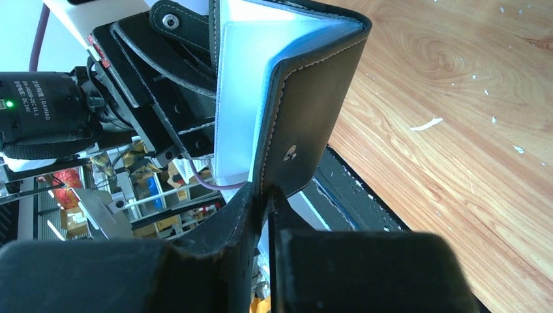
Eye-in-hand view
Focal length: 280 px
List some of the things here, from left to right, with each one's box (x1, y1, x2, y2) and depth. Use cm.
- metal shelving rack: [34, 166, 94, 240]; 398.7 cm
- cardboard box: [60, 207, 88, 239]; 403.2 cm

